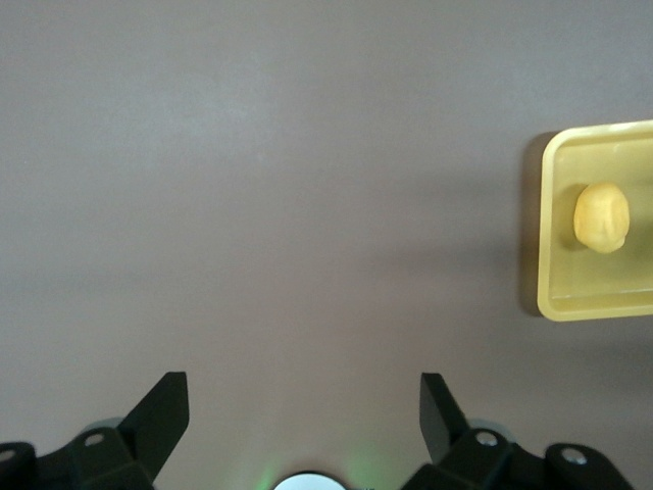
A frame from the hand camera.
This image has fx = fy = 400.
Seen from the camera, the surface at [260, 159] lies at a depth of 54 centimetres.
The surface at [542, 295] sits 55 centimetres from the camera.
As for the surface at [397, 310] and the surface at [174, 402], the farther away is the surface at [397, 310].
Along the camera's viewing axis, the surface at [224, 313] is 60 centimetres out.
